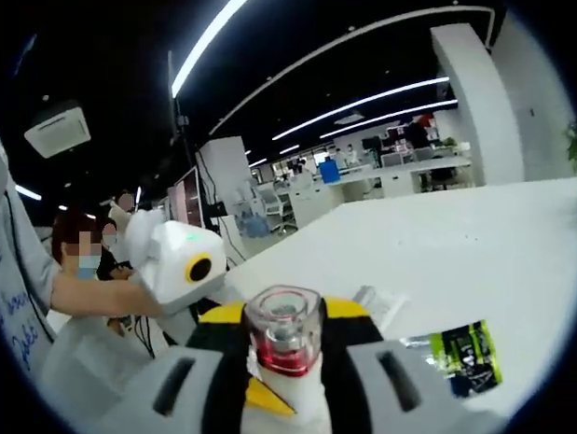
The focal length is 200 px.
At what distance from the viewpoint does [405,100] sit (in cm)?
363.5

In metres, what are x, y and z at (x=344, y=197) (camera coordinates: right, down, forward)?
(0.878, -0.306, 2.981)

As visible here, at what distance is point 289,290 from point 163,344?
389 mm

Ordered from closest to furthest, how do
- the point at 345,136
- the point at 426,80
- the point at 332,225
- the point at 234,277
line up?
the point at 234,277 < the point at 332,225 < the point at 426,80 < the point at 345,136

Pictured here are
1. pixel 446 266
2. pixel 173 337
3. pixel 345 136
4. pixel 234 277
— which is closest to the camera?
pixel 173 337

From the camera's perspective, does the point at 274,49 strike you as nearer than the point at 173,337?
No

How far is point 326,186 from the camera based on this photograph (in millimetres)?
2720

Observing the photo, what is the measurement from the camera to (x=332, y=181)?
2.902 m

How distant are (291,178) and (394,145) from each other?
2.712 m

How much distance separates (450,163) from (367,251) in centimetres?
214.3

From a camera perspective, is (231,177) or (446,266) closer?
(446,266)

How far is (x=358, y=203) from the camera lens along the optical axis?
1.073 meters

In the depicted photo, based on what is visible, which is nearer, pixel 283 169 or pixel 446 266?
pixel 446 266

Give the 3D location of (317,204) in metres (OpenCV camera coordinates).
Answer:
(0.430, -0.180, 2.899)

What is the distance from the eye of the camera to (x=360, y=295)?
293 millimetres

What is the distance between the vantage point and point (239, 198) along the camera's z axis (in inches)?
171.21

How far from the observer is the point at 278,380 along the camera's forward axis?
0.093 meters

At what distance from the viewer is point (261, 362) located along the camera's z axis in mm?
97

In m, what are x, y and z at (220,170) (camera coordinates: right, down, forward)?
(-1.595, -1.092, 4.316)

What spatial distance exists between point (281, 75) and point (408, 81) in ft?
9.078

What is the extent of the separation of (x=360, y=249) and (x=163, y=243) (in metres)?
0.500

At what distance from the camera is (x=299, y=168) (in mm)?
4865

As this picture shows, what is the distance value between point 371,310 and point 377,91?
185.29 inches
